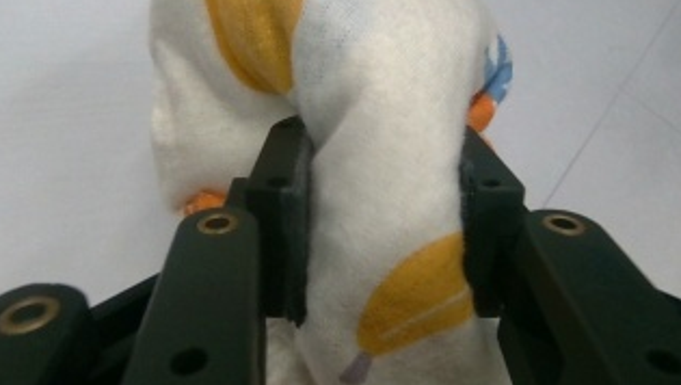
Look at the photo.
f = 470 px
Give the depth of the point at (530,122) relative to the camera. ~19.2 centimeters
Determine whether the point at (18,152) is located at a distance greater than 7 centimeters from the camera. yes
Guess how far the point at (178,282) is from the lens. ~6.5 centimeters
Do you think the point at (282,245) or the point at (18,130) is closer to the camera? the point at (282,245)
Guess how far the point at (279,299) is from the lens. ~8.7 centimeters
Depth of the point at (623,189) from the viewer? ~18.7 centimeters
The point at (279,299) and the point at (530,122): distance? ~14.6 centimeters
